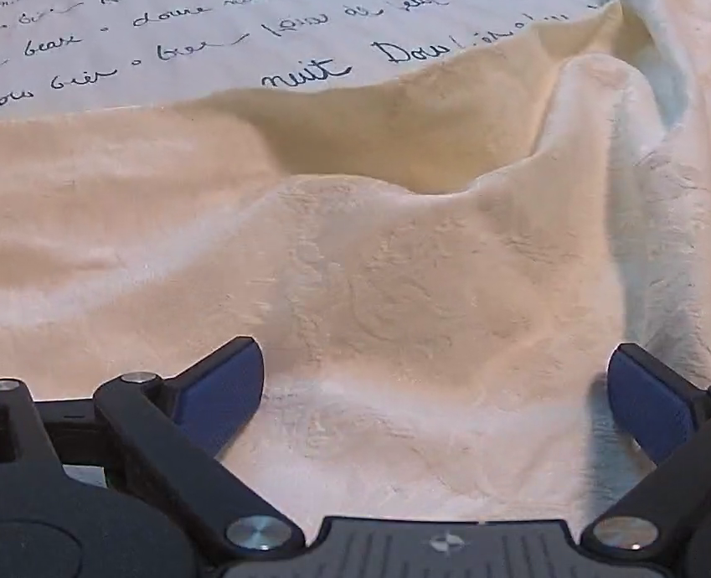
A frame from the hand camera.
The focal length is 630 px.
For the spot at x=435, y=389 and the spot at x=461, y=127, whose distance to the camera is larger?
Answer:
spot at x=461, y=127
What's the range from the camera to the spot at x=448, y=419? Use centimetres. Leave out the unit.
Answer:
14.3
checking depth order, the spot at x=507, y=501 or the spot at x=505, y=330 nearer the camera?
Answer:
spot at x=507, y=501
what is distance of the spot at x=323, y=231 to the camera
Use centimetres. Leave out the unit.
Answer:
16.2
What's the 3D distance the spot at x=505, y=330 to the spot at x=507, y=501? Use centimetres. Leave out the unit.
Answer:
4.5
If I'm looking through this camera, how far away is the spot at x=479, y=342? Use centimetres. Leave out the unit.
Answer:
15.4
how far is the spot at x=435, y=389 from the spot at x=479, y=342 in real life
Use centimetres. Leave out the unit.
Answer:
1.7
